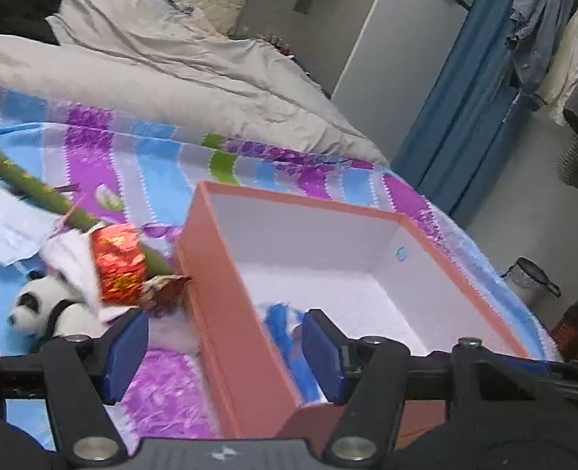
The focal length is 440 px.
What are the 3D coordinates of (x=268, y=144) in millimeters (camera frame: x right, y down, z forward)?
(-40, -187, 895)

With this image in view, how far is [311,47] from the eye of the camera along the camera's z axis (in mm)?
2245

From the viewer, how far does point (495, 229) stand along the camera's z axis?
2389mm

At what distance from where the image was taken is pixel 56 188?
1.775 feet

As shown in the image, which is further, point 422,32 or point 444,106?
point 444,106

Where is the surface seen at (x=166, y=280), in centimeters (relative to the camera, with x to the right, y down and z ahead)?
(-13.2, 5.0, 46.1)

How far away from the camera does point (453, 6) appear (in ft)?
7.025

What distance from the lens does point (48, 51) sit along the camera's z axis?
71.3cm

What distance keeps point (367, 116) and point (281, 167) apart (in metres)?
1.625

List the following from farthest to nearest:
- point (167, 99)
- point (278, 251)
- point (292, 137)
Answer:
point (292, 137) > point (167, 99) > point (278, 251)

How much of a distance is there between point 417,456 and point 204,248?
1.352ft

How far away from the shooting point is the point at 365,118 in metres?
2.349

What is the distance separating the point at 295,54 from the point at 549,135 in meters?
1.505

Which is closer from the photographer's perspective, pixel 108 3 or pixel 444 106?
pixel 108 3

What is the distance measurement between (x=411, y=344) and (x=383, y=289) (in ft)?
0.376

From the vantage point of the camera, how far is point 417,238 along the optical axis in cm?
63.8

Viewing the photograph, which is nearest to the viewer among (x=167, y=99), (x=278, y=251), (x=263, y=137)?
(x=278, y=251)

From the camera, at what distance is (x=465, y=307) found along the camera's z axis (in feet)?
1.792

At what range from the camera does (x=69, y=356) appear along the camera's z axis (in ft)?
0.279

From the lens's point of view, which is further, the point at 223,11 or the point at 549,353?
the point at 223,11

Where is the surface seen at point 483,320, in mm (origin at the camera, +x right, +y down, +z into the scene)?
(252, 109, 518)

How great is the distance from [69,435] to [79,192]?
56.7 centimetres

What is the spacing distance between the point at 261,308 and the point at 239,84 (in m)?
0.690
